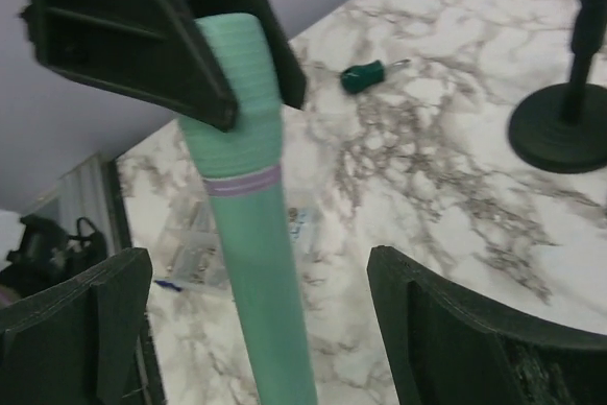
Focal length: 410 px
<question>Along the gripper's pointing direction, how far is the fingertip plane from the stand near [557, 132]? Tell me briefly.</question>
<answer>Still 23 cm.</answer>
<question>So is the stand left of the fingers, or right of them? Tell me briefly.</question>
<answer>Right for the stand.</answer>
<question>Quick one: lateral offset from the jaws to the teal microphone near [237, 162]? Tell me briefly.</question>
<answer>For the teal microphone near [237, 162]: 1 cm left.</answer>
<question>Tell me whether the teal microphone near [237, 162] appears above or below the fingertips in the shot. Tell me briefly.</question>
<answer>The teal microphone near [237, 162] appears above the fingertips in the shot.</answer>
